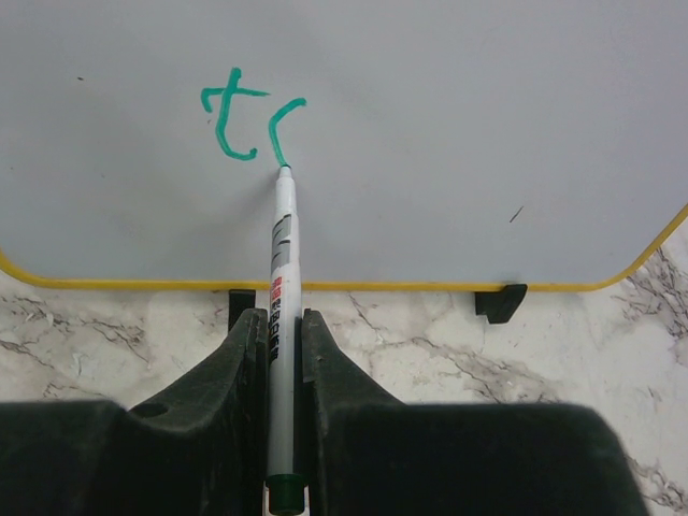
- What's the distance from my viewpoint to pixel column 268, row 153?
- Approximately 18.9 centimeters
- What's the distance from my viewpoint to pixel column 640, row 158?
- Approximately 23.1 centimeters
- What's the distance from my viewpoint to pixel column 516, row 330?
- Approximately 31.5 centimeters
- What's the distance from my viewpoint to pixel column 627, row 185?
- Approximately 24.3 centimeters
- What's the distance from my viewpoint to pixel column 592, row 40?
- Approximately 18.2 centimeters
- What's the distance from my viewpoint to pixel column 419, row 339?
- Approximately 29.2 centimeters
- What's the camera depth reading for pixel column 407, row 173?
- Approximately 21.1 centimeters
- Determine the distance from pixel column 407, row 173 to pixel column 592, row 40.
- Approximately 8.3 centimeters
